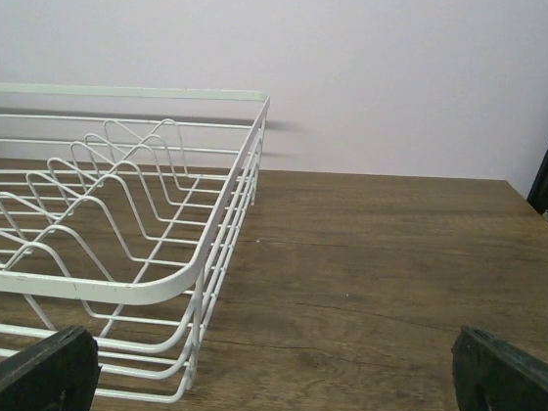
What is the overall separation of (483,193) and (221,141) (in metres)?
0.329

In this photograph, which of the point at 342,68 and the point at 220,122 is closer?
the point at 342,68

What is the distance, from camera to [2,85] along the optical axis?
42.9 cm

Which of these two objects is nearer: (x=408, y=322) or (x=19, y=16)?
(x=408, y=322)

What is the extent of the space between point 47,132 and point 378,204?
1.462ft

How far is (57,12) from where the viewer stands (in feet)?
1.422

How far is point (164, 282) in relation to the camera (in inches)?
5.62

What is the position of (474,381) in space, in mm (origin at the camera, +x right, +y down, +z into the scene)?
(45, 39, 84)

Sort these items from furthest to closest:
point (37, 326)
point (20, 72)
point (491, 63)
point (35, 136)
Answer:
1. point (35, 136)
2. point (20, 72)
3. point (491, 63)
4. point (37, 326)

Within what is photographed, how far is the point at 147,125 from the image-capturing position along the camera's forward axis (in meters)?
0.496

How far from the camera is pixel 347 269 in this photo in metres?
0.332

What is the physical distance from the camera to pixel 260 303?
294 mm

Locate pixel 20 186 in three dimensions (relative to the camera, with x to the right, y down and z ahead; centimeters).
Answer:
(-30.4, -2.3, 44.9)

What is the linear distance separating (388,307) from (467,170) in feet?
0.927

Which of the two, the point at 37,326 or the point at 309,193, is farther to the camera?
the point at 309,193

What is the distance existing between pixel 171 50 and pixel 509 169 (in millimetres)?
441

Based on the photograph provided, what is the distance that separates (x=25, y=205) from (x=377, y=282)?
1.239ft

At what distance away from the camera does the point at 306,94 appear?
0.459 meters

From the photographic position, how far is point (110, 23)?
1.426ft

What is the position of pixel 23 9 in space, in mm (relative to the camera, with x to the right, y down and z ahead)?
(-287, -225, 435)

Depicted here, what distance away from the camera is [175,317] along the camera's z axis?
0.919 feet

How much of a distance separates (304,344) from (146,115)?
363 millimetres

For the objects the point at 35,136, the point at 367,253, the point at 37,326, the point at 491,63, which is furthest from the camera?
the point at 35,136
